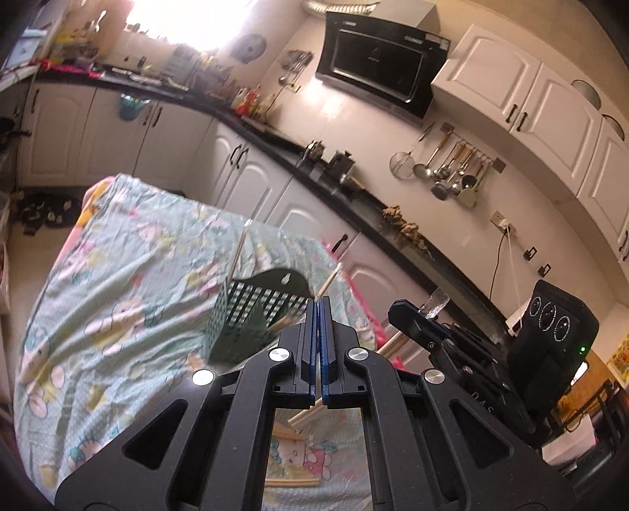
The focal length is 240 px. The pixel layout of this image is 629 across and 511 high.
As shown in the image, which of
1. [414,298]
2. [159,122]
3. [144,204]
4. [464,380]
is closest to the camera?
[464,380]

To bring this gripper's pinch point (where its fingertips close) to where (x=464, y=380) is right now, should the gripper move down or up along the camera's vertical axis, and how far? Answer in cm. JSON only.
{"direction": "down", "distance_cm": 3.9}

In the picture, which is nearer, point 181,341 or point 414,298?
point 181,341

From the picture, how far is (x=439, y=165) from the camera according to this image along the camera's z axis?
1177 mm

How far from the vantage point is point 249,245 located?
62.3 cm

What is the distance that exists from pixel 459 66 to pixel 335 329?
1360 mm

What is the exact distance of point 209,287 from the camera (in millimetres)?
426

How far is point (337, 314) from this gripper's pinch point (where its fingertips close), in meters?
0.489

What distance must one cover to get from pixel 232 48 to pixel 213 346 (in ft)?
7.011

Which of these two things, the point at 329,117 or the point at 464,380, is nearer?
the point at 464,380

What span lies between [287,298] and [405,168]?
3.876 ft

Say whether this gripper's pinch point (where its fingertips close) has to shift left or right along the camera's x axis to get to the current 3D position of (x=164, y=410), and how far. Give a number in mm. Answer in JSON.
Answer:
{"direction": "left", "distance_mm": 43}

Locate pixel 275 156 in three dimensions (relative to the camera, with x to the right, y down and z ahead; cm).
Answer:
(-17.6, -42.9, 104.4)

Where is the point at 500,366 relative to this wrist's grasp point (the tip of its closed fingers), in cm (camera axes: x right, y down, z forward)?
(15.1, 5.9, 0.5)

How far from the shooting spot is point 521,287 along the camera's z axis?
973 mm

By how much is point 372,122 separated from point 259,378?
5.215 feet

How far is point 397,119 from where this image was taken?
4.163ft

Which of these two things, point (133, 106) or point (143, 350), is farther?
point (133, 106)

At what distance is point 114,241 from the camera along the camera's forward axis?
1.152 feet

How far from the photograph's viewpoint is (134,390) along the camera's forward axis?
20.1 centimetres

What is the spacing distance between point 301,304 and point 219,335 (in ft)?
0.508

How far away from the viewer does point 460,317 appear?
68.9 centimetres

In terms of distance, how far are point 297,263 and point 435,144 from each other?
3.599 ft

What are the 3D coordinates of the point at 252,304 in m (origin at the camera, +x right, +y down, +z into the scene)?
(-0.094, 0.083, 0.359)

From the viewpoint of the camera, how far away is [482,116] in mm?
791

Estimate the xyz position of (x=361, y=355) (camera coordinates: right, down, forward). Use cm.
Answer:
(1.7, 3.7, 7.8)

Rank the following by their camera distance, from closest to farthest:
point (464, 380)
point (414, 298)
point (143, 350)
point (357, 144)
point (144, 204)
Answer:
point (464, 380) → point (143, 350) → point (144, 204) → point (414, 298) → point (357, 144)
